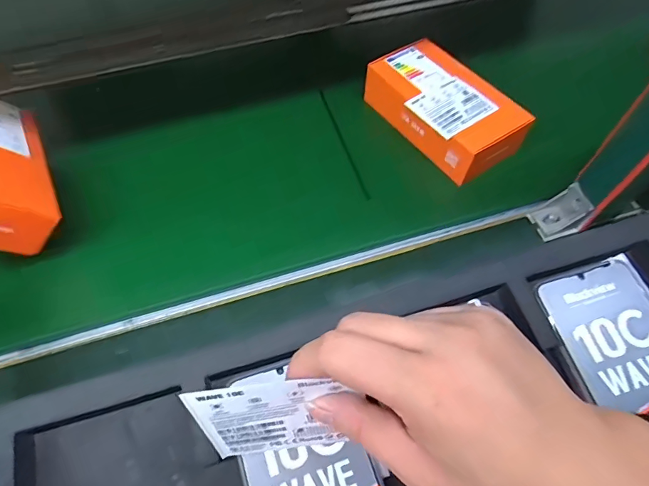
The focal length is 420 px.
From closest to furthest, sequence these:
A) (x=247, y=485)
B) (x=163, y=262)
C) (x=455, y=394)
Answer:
(x=455, y=394)
(x=247, y=485)
(x=163, y=262)

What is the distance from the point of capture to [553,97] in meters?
1.180

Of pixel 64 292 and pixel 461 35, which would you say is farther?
pixel 461 35

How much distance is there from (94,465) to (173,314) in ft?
0.571

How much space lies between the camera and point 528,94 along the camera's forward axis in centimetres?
129.1

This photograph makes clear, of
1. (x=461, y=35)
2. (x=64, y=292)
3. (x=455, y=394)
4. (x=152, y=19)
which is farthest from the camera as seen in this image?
(x=461, y=35)

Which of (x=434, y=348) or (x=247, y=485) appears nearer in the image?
(x=434, y=348)

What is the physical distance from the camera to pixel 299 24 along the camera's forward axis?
710 millimetres

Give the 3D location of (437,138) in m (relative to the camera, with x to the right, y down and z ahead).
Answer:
(0.132, -0.122, 0.494)

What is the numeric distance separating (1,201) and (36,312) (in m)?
0.166

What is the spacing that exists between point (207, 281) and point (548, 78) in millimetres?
1124

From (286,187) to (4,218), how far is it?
12.45 inches

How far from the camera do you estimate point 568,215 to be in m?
0.477

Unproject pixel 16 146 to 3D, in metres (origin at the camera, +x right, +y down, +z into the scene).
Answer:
(-0.322, -0.101, 0.431)

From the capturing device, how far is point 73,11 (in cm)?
110.3

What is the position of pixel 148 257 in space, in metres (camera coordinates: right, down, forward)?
(-0.236, 0.019, 0.556)

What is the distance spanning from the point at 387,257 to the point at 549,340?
198 millimetres

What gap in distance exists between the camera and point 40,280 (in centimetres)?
49.1

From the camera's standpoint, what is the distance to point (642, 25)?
0.821 m

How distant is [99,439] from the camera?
0.884 ft

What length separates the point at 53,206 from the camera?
1.362 feet

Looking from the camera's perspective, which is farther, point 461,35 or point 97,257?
point 461,35

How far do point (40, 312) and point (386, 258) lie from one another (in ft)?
1.345
